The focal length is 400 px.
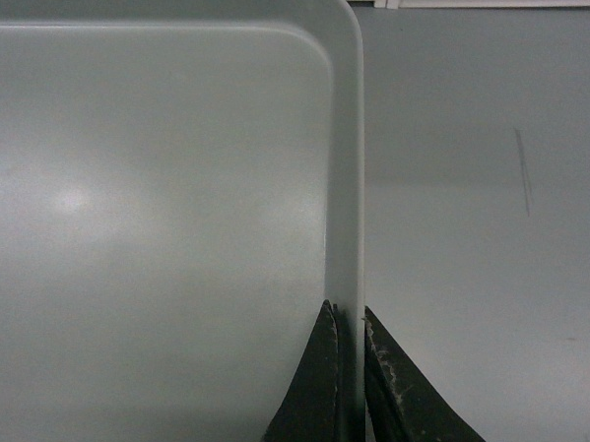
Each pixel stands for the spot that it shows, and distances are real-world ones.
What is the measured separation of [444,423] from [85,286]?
9.6 centimetres

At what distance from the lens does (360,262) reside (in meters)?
0.09

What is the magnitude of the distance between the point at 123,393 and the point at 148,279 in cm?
3.0

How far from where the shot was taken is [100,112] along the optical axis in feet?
0.42

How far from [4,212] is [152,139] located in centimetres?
4.8

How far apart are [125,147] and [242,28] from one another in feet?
0.19

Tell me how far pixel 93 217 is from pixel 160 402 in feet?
0.18

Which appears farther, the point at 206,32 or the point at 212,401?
the point at 206,32

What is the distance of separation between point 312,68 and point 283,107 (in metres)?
0.02

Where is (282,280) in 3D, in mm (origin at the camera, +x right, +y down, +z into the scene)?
(-3, 16, 108)

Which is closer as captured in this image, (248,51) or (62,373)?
(62,373)

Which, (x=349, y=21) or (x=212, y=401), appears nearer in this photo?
(x=212, y=401)

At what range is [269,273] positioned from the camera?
0.11 m

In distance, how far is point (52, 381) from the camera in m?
0.10

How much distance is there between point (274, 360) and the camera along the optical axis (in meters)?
0.10

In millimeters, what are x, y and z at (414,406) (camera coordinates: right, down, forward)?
(20, 31, 65)

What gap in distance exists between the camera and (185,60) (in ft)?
0.44

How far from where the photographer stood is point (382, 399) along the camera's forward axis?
0.245ft

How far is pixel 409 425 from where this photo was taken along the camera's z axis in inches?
2.49

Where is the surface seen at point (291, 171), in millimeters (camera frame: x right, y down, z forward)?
(-1, -15, 120)

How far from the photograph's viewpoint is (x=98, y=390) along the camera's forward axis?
101 mm
